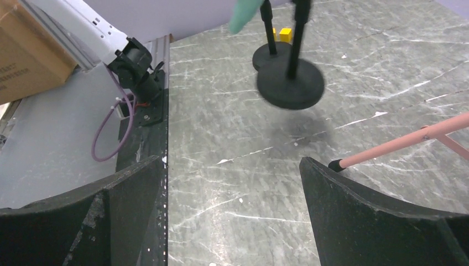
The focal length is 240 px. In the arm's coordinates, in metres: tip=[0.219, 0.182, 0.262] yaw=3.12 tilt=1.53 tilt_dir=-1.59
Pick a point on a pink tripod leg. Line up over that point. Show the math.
Pink tripod leg: at (435, 131)
Spot straight below the gripper: (278, 250)
Gap right in the picture: about 0.188 m
Gap up in the picture: about 0.075 m
Picture right, in the arm's axes = (cos(yaw), sin(yaw)) = (cos(3.12), sin(3.12)) = (-1.000, 0.022)
Picture up, in the arm's axes = (-sin(yaw), cos(yaw)) = (-0.022, -1.000)
Move = gap right * picture right + gap up * picture up = 0.188 * (-1.000, 0.022) + 0.075 * (-0.022, -1.000) = (-0.190, -0.071) m
Goal = tip + move = (0.219, 0.182) + (-0.190, -0.071) = (0.029, 0.111) m
Distance to move = sqrt((-0.190)^2 + (-0.071)^2) = 0.203 m
Already lined up (within 0.02 m)? 0.203 >= 0.02, so no
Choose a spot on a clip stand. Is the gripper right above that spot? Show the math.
Clip stand: at (290, 78)
Spot straight below the gripper: (278, 250)
Gap right in the picture: about 0.056 m
Gap up in the picture: about 0.230 m
Picture right, in the arm's axes = (cos(yaw), sin(yaw)) = (cos(3.12), sin(3.12)) = (-1.000, 0.022)
Picture up, in the arm's axes = (-sin(yaw), cos(yaw)) = (-0.022, -1.000)
Move = gap right * picture right + gap up * picture up = 0.056 * (-1.000, 0.022) + 0.230 * (-0.022, -1.000) = (-0.061, -0.229) m
Goal = tip + move = (0.219, 0.182) + (-0.061, -0.229) = (0.158, -0.047) m
Distance to move = sqrt((-0.061)^2 + (-0.229)^2) = 0.237 m
Lined up (within 0.02 m)? 0.237 >= 0.02, so no
